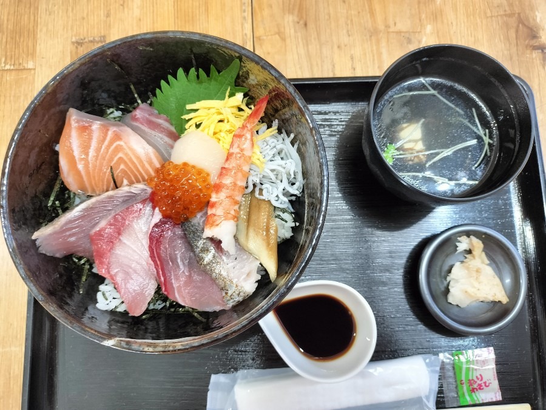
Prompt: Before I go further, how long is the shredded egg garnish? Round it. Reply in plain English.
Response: Estimated 5 centimetres.

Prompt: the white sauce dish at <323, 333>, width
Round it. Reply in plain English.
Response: About 7 centimetres.

